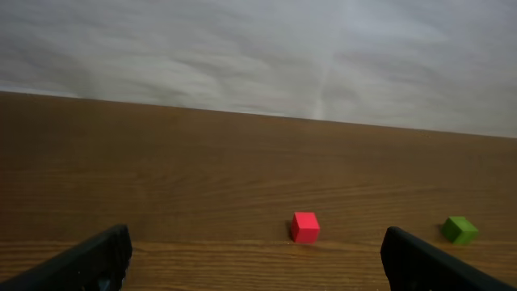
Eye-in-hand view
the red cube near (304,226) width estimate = 3.4 cm.
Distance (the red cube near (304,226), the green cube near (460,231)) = 22.4 cm.
